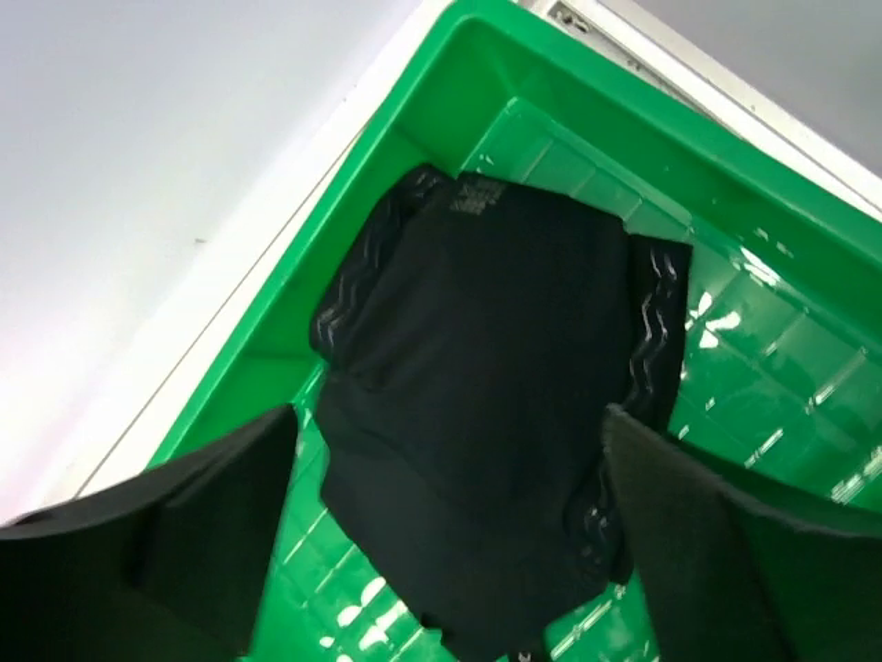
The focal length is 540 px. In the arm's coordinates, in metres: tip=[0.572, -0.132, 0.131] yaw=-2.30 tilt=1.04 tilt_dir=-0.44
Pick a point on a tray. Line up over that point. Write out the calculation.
Tray: at (455, 83)
Where the gripper would land: (538, 399)
Error right in the image ≈ -0.031 m
Error up in the image ≈ 0.138 m
Image right, in the arm's axes = (cos(yaw), sin(yaw)) = (cos(-2.30), sin(-2.30)) = (-0.666, -0.746)
Image up, in the arm's axes = (-sin(yaw), cos(yaw)) = (0.746, -0.666)
Move = error right × image right + error up × image up = -0.031 × (-0.666, -0.746) + 0.138 × (0.746, -0.666) = (0.124, -0.069) m
Goal = tip + move = (0.572, -0.132) + (0.124, -0.069) = (0.696, -0.201) m
Length of the move = √(0.124² + (-0.069)²) = 0.142 m
Already lined up (within 0.02 m)? 0.142 ≥ 0.02, so no
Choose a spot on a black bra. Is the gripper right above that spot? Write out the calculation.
Black bra: at (483, 400)
Where the gripper would land: (538, 399)
Error right in the image ≈ -0.023 m
Error up in the image ≈ 0.000 m
Image right, in the arm's axes = (cos(yaw), sin(yaw)) = (cos(-2.30), sin(-2.30)) = (-0.666, -0.746)
Image up, in the arm's axes = (-sin(yaw), cos(yaw)) = (0.746, -0.666)
Move = error right × image right + error up × image up = -0.023 × (-0.666, -0.746) + 0.000 × (0.746, -0.666) = (0.015, 0.017) m
Goal = tip + move = (0.572, -0.132) + (0.015, 0.017) = (0.587, -0.115) m
Length of the move = √(0.015² + 0.017²) = 0.023 m
Lined up (within 0.02 m)? 0.023 ≥ 0.02, so no
